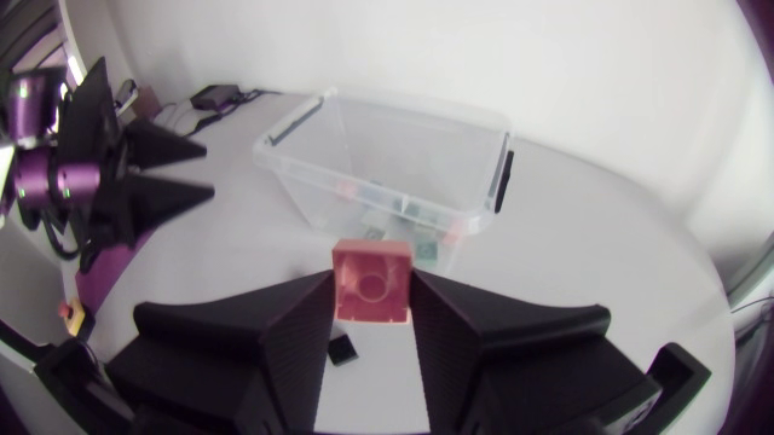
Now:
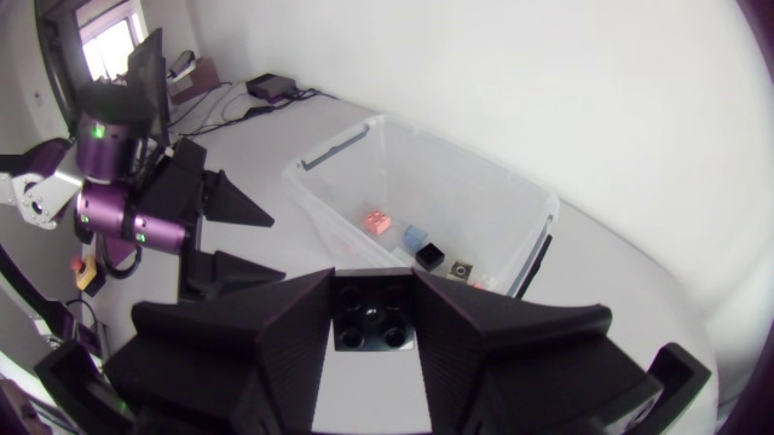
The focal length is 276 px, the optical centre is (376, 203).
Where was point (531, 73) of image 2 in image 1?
[462, 28]
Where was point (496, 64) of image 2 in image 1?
[428, 27]
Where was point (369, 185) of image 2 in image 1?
[332, 154]
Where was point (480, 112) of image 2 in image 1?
[421, 75]
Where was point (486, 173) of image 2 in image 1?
[439, 114]
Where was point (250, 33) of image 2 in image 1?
[186, 49]
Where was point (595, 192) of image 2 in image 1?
[544, 124]
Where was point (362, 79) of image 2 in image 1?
[303, 68]
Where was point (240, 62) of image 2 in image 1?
[179, 81]
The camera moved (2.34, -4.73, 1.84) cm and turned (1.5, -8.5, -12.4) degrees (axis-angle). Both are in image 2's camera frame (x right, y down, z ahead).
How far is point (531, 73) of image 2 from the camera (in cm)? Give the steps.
Match in image 1: (462, 28)
Lens distortion: too large to triangulate
Estimated depth ≈ 40.6 cm
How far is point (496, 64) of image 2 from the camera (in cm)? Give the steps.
Match in image 1: (428, 27)
Lens distortion: too large to triangulate
Estimated depth ≈ 44.8 cm
